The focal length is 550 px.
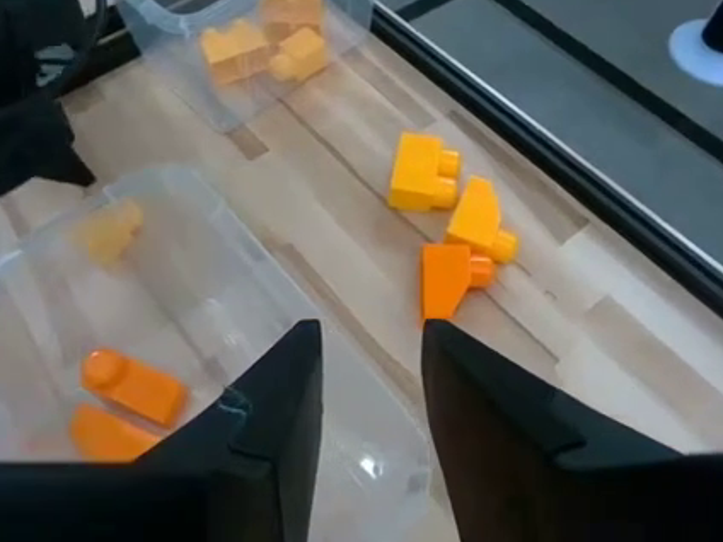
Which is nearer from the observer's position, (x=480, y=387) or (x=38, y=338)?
(x=480, y=387)

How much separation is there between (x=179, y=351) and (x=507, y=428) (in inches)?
15.96

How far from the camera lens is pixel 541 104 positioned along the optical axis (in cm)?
169.6

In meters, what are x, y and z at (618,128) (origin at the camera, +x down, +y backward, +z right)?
(-0.420, -1.655, 0.754)

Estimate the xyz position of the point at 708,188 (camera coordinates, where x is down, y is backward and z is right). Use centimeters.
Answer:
(-22.8, -155.9, 95.3)

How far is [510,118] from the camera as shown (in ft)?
1.781

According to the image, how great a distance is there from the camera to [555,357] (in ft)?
1.450

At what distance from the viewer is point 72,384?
42.4 cm

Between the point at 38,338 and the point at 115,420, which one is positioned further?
the point at 38,338

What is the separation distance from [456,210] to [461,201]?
10mm

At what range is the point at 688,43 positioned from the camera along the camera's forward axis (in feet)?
5.920

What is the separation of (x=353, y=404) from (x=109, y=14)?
51.0 centimetres

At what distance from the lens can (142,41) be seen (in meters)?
0.530

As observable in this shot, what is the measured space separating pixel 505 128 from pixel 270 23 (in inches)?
9.49

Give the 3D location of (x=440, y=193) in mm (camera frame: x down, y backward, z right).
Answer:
(-67, -480, 67)

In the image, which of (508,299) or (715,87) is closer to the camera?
(508,299)

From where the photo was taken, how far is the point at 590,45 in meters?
1.822

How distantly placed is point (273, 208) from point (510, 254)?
21.1 cm

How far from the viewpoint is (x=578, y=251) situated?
0.486m

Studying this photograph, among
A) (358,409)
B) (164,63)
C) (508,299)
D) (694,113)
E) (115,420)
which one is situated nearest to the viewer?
(115,420)

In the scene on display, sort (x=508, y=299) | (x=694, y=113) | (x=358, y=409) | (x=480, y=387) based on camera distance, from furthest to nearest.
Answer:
(x=694, y=113) → (x=508, y=299) → (x=358, y=409) → (x=480, y=387)

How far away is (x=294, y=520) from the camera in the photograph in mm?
68

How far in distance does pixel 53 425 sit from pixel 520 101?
1.609 meters
